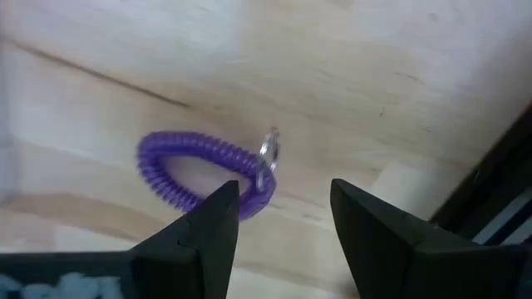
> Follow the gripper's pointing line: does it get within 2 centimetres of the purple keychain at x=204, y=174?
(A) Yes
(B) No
B
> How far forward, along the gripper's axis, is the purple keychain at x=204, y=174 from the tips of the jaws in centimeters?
1.0 centimetres
